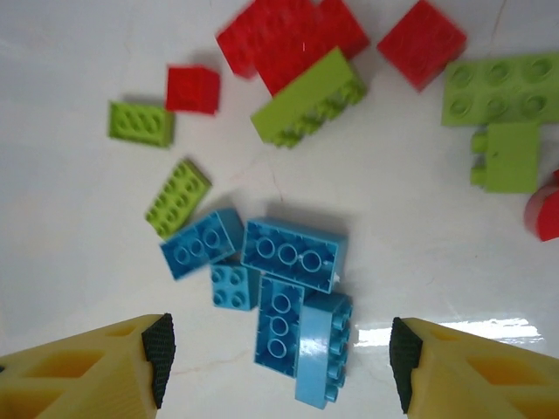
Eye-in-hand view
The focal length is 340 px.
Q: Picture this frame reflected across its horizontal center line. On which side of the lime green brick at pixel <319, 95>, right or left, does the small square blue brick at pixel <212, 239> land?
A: Left.
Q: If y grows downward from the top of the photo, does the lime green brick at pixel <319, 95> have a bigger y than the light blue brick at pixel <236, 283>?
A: No.
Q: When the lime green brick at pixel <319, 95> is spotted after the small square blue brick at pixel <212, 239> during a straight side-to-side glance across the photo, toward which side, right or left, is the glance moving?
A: Right.
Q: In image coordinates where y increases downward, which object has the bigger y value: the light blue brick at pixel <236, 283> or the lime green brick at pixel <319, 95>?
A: The light blue brick.
